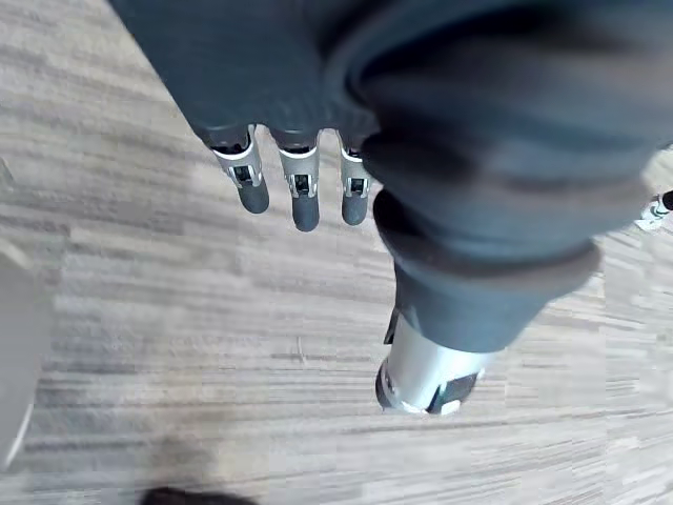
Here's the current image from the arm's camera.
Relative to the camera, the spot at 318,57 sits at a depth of 6.5 centimetres.
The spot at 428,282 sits 8.7 centimetres from the camera.
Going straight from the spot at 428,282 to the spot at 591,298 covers 114.3 centimetres.
